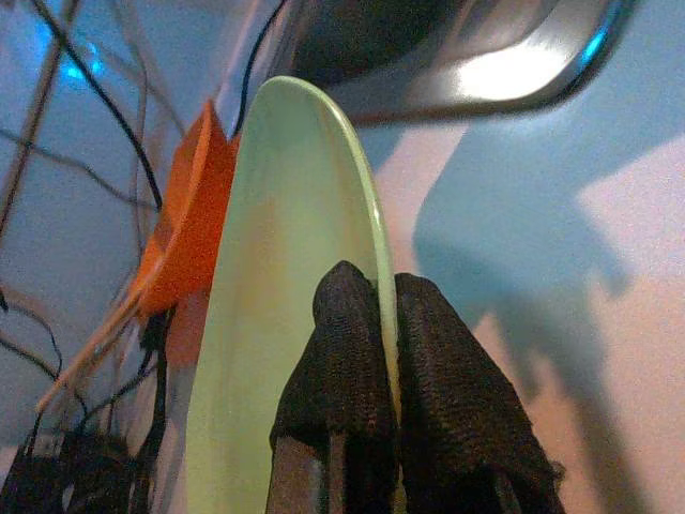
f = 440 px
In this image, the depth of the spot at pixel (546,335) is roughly 4.3in.
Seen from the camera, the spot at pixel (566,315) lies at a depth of 4.2in.
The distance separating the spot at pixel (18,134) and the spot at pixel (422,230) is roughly 18.7in.
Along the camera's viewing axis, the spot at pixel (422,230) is 6.2in out.
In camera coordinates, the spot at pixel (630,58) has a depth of 4.5in.
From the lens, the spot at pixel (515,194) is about 5.1in away.
